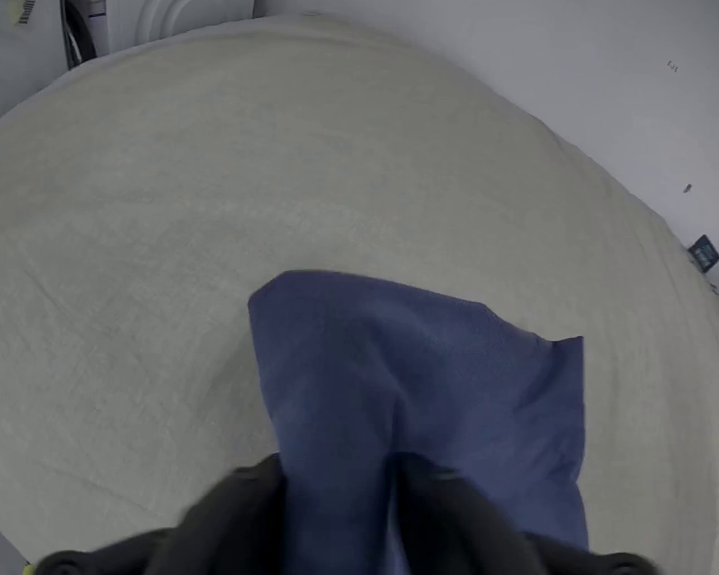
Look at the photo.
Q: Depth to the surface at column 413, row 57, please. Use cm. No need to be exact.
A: 66 centimeters.
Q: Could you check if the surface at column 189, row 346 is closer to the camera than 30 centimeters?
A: Yep.
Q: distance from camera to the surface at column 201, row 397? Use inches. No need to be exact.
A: 6 inches.
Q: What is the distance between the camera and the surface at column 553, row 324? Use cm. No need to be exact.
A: 26 centimeters.
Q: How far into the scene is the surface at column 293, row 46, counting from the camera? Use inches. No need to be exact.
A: 19 inches.
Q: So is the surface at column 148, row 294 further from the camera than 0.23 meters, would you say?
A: Nope.
